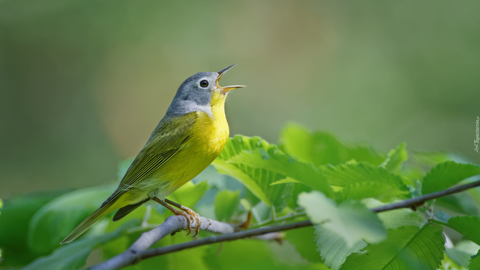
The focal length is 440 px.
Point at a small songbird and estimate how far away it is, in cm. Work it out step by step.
Location: (172, 151)
Edges: (63, 243), (234, 64)
Size in the image = √((234 - 63)² + (243 - 64)²) = 248 px
Physical size ≈ 12.2 cm
Distance = focal length · physical size / size in the image = 440 · 12.2 / 248 = 21.6 cm
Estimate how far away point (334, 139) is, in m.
0.234
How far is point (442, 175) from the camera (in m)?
0.160
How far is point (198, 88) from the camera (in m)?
0.266
